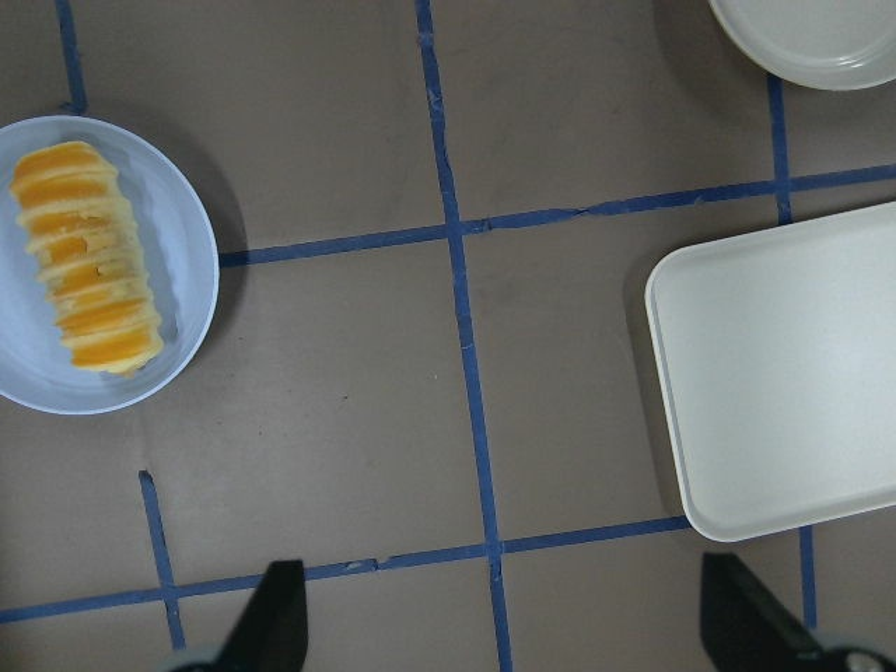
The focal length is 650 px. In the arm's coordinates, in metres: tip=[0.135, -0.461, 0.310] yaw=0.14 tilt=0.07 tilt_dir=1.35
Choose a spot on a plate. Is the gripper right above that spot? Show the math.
Plate: pixel (38, 377)
Going straight down, the gripper lands at: (459, 394)
Gap right in the picture: about -0.295 m
Gap up in the picture: about 0.021 m
Picture right, in the arm's axes = (cos(yaw), sin(yaw)) = (cos(0.14), sin(0.14)) = (0.990, 0.140)
Picture up, in the arm's axes = (-sin(yaw), cos(yaw)) = (-0.140, 0.990)
Move = gap right * picture right + gap up * picture up = -0.295 * (0.990, 0.140) + 0.021 * (-0.140, 0.990) = (-0.295, -0.021) m
Goal = tip + move = (0.135, -0.461) + (-0.295, -0.021) = (-0.160, -0.482) m
Length of the move = sqrt((-0.295)^2 + (-0.021)^2) = 0.296 m
Lined up (within 0.02 m)? 0.296 >= 0.02, so no
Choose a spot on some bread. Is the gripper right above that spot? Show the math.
Bread: pixel (76, 217)
Going straight down, the gripper lands at: (459, 394)
Gap right in the picture: about -0.241 m
Gap up in the picture: about 0.126 m
Picture right, in the arm's axes = (cos(yaw), sin(yaw)) = (cos(0.14), sin(0.14)) = (0.990, 0.140)
Picture up, in the arm's axes = (-sin(yaw), cos(yaw)) = (-0.140, 0.990)
Move = gap right * picture right + gap up * picture up = -0.241 * (0.990, 0.140) + 0.126 * (-0.140, 0.990) = (-0.256, 0.091) m
Goal = tip + move = (0.135, -0.461) + (-0.256, 0.091) = (-0.121, -0.370) m
Length of the move = sqrt((-0.256)^2 + 0.091^2) = 0.272 m
Lined up (within 0.02 m)? 0.272 >= 0.02, so no
